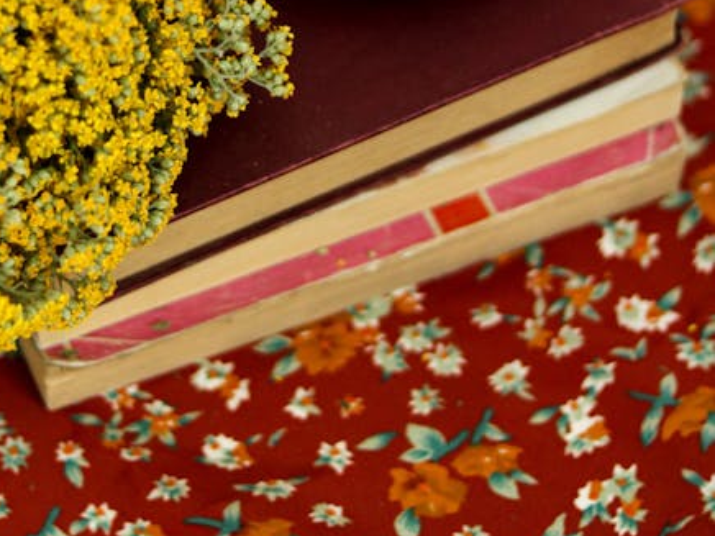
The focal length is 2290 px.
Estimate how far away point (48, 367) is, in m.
0.678
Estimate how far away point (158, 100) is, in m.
0.574
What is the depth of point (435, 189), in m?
0.680
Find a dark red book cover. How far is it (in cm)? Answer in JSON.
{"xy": [448, 31], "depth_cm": 64.4}
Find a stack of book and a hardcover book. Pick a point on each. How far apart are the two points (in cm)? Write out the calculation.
Stack of book: at (410, 143), depth: about 65.2 cm
Hardcover book: at (363, 268), depth: about 69.7 cm
Offset across the image: about 4.2 cm
Depth offset = 69.7 - 65.2 = 4.5 cm
Total distance = sqrt(offset across the image^2 + depth offset^2) = sqrt(4.2^2 + 4.5^2) = 6.2 cm
